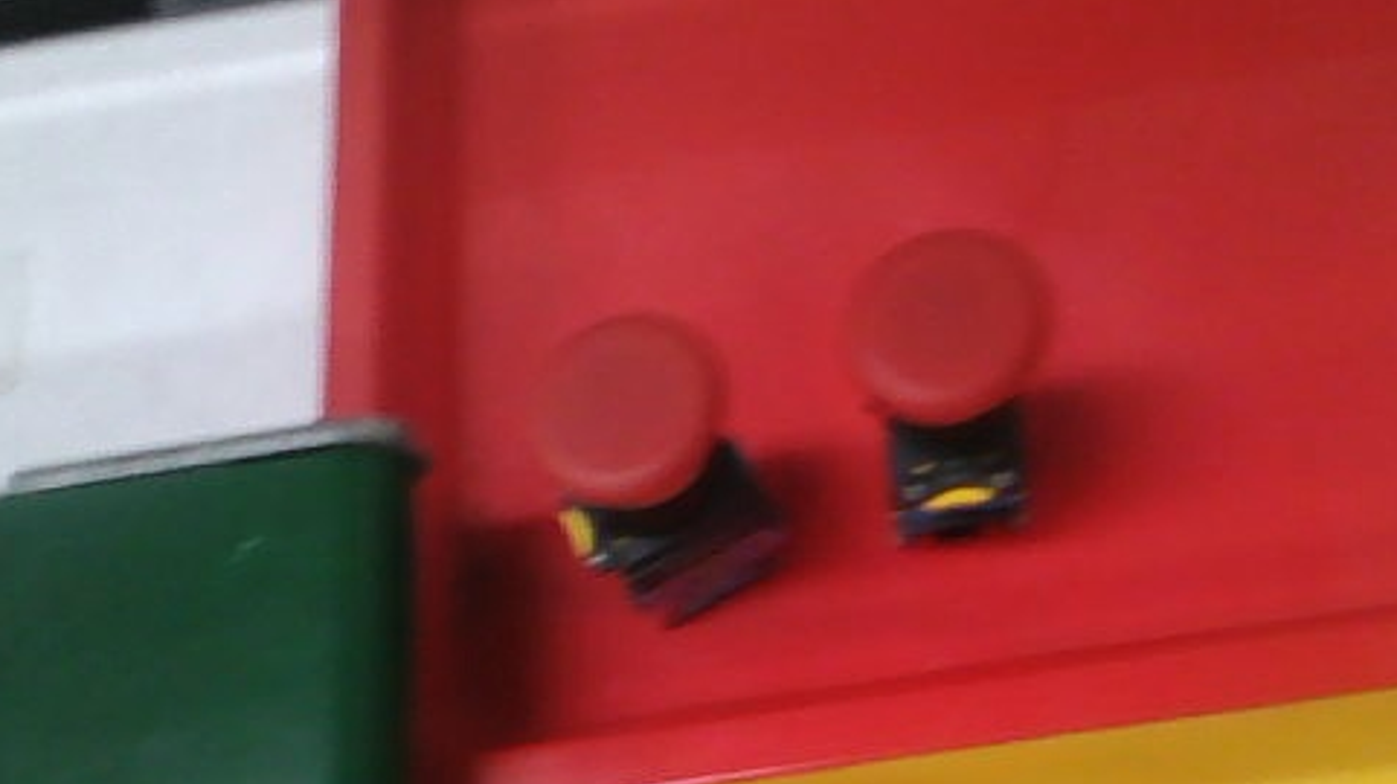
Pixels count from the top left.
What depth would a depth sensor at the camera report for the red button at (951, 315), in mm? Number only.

268

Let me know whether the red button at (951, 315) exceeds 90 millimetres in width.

nope

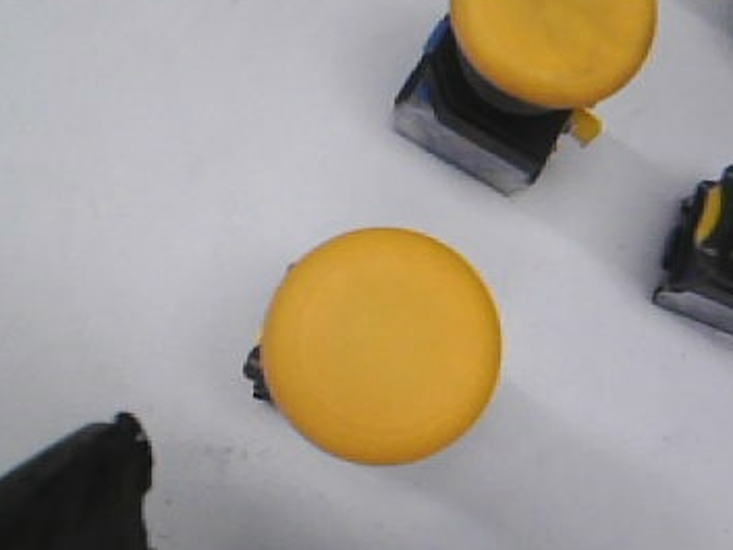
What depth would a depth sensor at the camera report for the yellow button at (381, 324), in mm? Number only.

162

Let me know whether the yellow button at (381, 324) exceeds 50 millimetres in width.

nope

